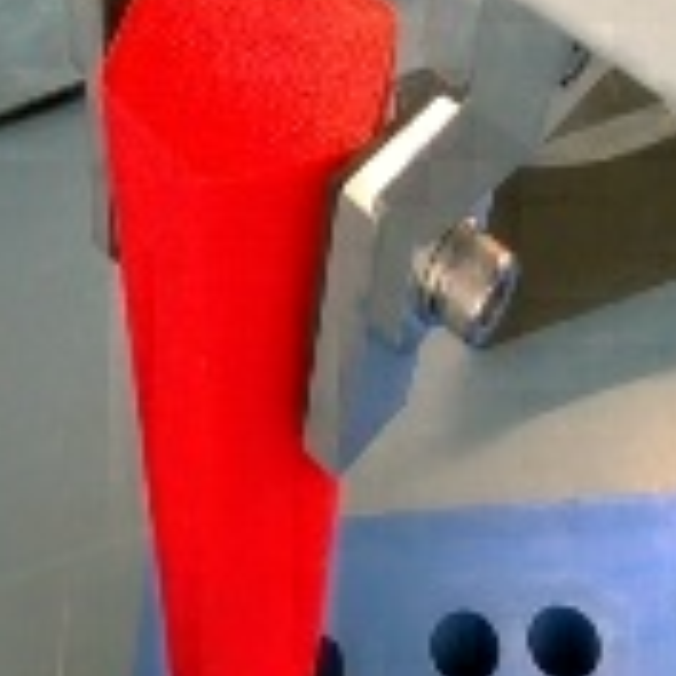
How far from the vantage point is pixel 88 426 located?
1.246 ft

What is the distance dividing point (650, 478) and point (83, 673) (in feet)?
0.702

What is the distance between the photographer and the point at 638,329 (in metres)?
0.387

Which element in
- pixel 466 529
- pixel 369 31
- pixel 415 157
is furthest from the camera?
pixel 466 529

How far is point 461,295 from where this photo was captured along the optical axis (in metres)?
0.108

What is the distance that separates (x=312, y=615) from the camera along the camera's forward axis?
0.187m

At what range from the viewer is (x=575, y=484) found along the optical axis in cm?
34.6

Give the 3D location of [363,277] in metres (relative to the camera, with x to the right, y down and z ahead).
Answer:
(0.003, -0.005, 0.112)

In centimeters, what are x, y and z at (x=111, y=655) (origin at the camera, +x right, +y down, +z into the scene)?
(-8.3, 8.8, 31.6)

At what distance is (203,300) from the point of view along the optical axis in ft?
0.396

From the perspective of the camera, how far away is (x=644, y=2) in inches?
2.98

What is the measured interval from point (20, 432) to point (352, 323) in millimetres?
301

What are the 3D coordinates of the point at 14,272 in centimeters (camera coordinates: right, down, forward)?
(-16.4, -2.6, 44.2)

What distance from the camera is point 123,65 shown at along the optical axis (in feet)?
0.388

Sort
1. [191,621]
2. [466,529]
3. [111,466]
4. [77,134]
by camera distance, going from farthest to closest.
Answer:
[77,134], [111,466], [466,529], [191,621]

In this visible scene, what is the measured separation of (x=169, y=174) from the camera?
11.4cm

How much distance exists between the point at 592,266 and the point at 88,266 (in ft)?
0.755

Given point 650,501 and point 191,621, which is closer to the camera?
point 191,621

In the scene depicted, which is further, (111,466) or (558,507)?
(111,466)

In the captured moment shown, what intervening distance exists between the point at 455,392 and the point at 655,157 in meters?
0.096

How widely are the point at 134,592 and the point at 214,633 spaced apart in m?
0.166

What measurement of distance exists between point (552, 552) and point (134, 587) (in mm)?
154

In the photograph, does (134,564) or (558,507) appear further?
(134,564)
